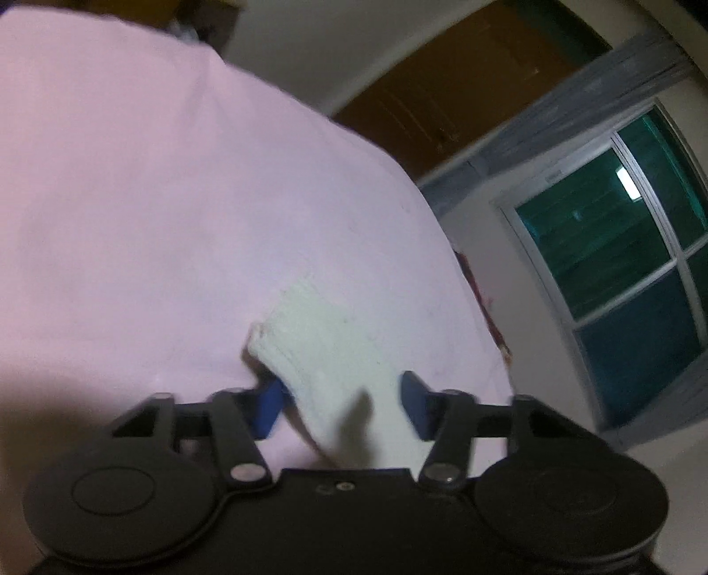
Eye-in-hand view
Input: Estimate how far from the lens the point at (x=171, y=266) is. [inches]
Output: 4.9 in
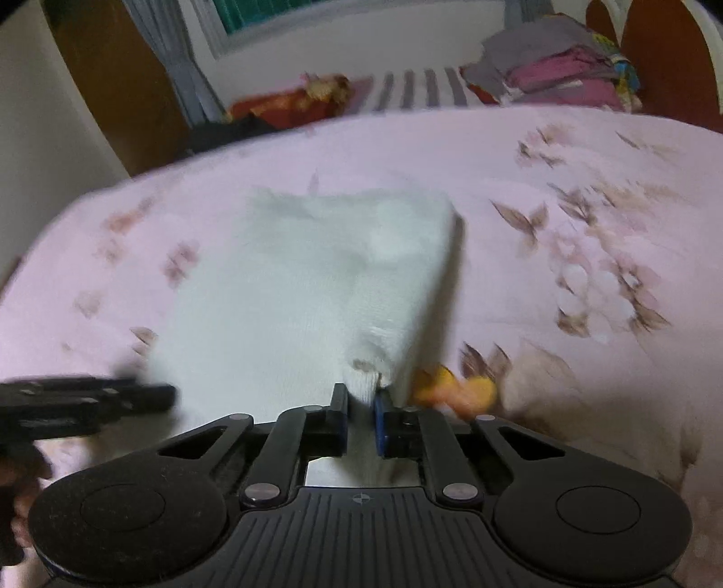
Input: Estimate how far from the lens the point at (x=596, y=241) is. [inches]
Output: 8.2 in
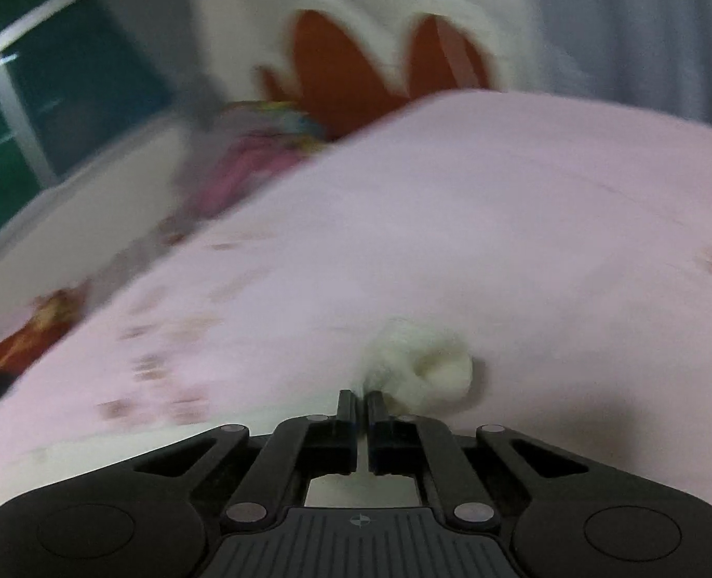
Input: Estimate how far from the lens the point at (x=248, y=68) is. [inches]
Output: 64.9 in
